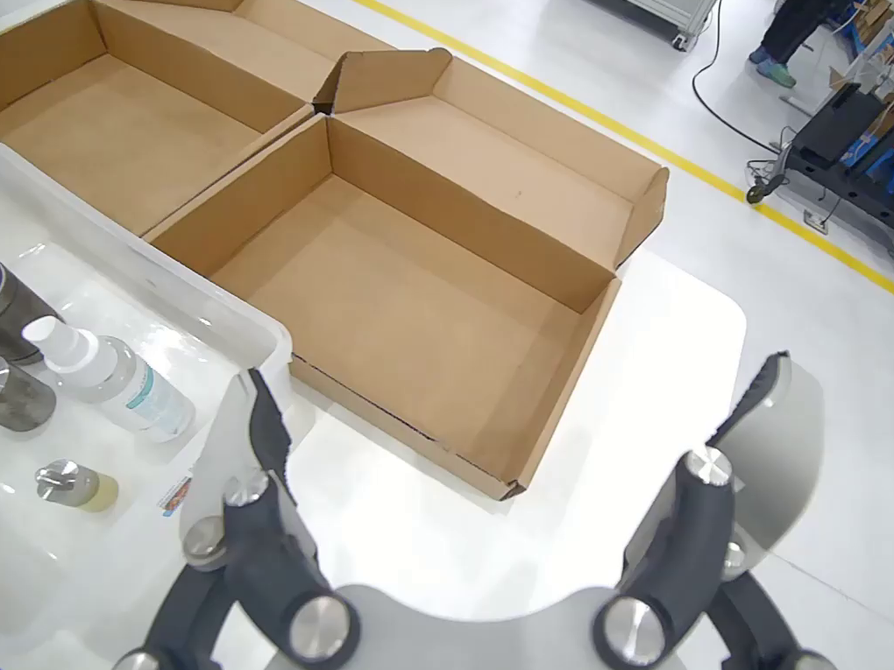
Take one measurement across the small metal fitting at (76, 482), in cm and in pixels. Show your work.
Real size: about 2.6 cm
Endpoints: (70, 507), (81, 465)
Size in the image = sqrt((81 - 70)^2 + (507 - 465)^2) = 43 px
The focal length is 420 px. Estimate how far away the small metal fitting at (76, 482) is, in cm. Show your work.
Depth = focal length * real size / size in the image = 420 * 2.6 / 43 = 25.4 cm
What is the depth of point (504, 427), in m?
0.35
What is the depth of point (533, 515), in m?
0.32
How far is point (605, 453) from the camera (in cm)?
36.2
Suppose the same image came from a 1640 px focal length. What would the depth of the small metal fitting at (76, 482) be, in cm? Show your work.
Depth = focal length * real size / size in the image = 1640 * 2.6 / 43 = 99.2 cm
